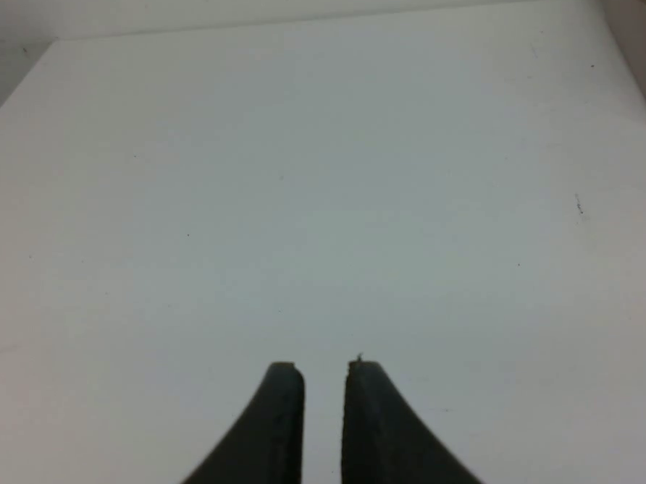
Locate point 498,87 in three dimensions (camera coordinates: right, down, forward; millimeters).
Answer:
(120, -106, 453)

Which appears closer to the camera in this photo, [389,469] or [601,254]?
[389,469]

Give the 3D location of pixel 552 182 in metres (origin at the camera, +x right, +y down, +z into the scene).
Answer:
(0.128, -0.033, 0.368)

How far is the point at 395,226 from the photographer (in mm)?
352

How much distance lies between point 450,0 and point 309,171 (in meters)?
0.25

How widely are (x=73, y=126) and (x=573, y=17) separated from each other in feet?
1.29

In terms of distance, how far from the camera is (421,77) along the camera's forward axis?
474 mm

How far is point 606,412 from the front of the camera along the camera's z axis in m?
0.26

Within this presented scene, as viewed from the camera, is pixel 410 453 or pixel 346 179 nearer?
pixel 410 453

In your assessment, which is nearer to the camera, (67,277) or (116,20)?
(67,277)

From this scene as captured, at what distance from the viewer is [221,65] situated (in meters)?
0.51

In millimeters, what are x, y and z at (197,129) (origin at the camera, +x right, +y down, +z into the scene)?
(-86, -77, 444)

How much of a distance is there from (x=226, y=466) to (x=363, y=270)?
0.819 feet

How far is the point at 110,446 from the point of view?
0.857 ft

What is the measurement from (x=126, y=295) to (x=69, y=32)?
348 millimetres

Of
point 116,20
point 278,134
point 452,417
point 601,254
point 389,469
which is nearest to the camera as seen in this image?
point 389,469

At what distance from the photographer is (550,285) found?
0.31 metres

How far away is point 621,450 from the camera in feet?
0.80

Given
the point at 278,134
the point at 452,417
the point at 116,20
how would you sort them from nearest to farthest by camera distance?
the point at 452,417 → the point at 278,134 → the point at 116,20

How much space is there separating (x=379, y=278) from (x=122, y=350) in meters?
0.13

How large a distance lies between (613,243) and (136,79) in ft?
1.20

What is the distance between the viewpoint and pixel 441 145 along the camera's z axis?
1.328 feet

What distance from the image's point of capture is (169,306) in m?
0.32
